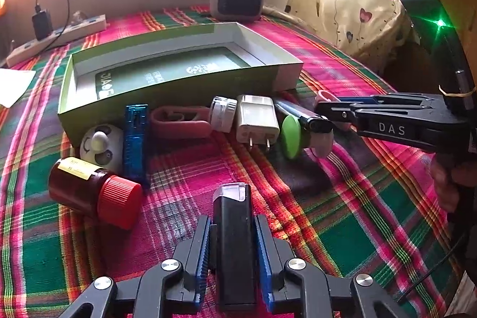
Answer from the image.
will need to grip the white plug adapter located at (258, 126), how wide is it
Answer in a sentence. For the white plug adapter located at (258, 126), the width is 3.2 cm.
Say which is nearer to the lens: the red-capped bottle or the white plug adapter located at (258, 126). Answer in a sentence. Between the red-capped bottle and the white plug adapter located at (258, 126), the one more in the foreground is the red-capped bottle.
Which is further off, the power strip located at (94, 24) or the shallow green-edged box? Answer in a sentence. Of the power strip located at (94, 24) and the shallow green-edged box, the one with the larger depth is the power strip.
